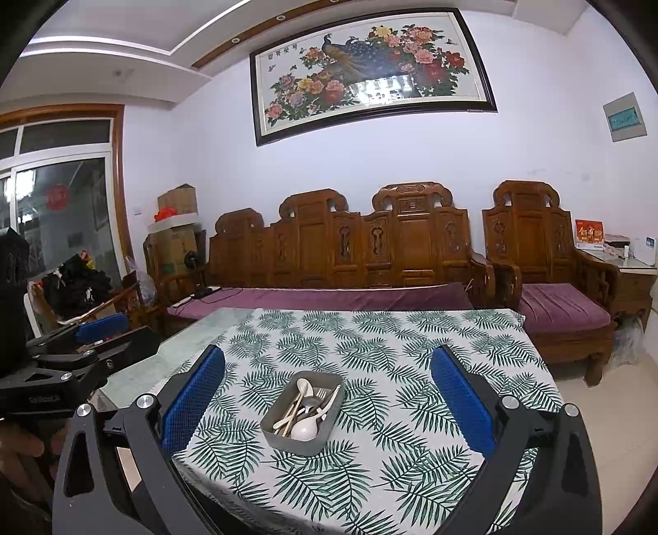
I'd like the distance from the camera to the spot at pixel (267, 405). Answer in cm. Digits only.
54.2
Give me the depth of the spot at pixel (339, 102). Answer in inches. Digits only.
58.4
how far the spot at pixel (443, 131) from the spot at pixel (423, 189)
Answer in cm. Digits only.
43.2
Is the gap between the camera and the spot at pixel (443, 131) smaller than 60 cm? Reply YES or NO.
NO
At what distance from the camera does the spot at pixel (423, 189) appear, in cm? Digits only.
145.6
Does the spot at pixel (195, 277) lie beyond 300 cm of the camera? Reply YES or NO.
NO
